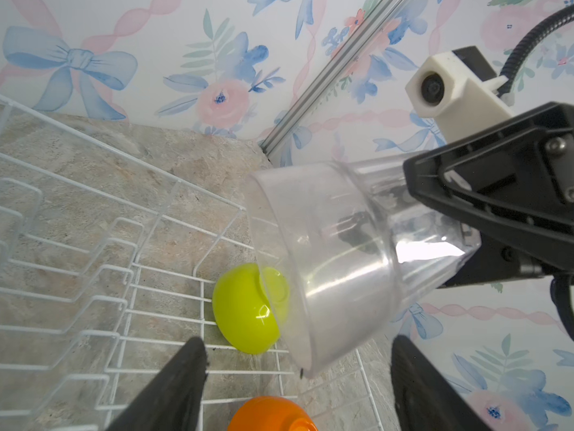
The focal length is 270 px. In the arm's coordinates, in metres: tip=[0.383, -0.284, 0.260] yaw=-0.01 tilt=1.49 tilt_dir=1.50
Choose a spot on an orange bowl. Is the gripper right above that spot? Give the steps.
Orange bowl: at (269, 413)
Going straight down, the gripper lands: below the image
Error right in the image ~ 0.122 m
Error up in the image ~ 0.066 m
Image right, in the arm's axes = (cos(yaw), sin(yaw)) = (cos(-0.01), sin(-0.01)) = (1.000, -0.010)
Image up, in the arm's axes = (-sin(yaw), cos(yaw)) = (0.010, 1.000)
Move = error right * image right + error up * image up = 0.122 * (1.000, -0.010) + 0.066 * (0.010, 1.000) = (0.123, 0.065) m
Target = tip + move = (0.383, -0.284) + (0.123, 0.065) = (0.506, -0.219) m
Distance to move = sqrt(0.123**2 + 0.065**2) = 0.139 m
Lined up (within 0.02 m)? 0.139 >= 0.02, so no
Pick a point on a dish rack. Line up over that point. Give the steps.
Dish rack: at (50, 306)
Going straight down, the gripper lands: below the image
Error right in the image ~ -0.093 m
Error up in the image ~ 0.110 m
Image right, in the arm's axes = (cos(yaw), sin(yaw)) = (cos(-0.01), sin(-0.01)) = (1.000, -0.010)
Image up, in the arm's axes = (-sin(yaw), cos(yaw)) = (0.010, 1.000)
Move = error right * image right + error up * image up = -0.093 * (1.000, -0.010) + 0.110 * (0.010, 1.000) = (-0.092, 0.111) m
Target = tip + move = (0.383, -0.284) + (-0.092, 0.111) = (0.291, -0.173) m
Distance to move = sqrt((-0.092)**2 + 0.111**2) = 0.144 m
Lined up before moving (within 0.02 m)? 0.144 >= 0.02, so no
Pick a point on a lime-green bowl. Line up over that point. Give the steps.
Lime-green bowl: at (247, 325)
Going straight down, the gripper lands: below the image
Error right in the image ~ 0.086 m
Error up in the image ~ 0.142 m
Image right, in the arm's axes = (cos(yaw), sin(yaw)) = (cos(-0.01), sin(-0.01)) = (1.000, -0.010)
Image up, in the arm's axes = (-sin(yaw), cos(yaw)) = (0.010, 1.000)
Move = error right * image right + error up * image up = 0.086 * (1.000, -0.010) + 0.142 * (0.010, 1.000) = (0.087, 0.141) m
Target = tip + move = (0.383, -0.284) + (0.087, 0.141) = (0.470, -0.143) m
Distance to move = sqrt(0.087**2 + 0.141**2) = 0.166 m
Lined up before moving (within 0.02 m)? 0.166 >= 0.02, so no
